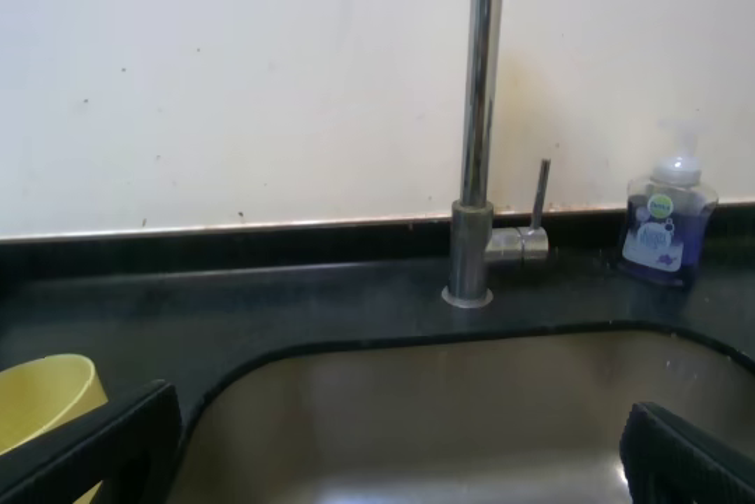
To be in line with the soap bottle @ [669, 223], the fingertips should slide 0.240 meters right.
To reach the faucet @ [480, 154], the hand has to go right.
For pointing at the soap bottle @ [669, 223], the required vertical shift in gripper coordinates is down.
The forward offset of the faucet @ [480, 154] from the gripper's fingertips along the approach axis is 0.286 meters.
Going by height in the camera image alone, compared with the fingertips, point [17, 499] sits lower.
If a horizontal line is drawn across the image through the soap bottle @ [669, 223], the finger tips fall below it.
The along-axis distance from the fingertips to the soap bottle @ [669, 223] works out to 0.317 meters.
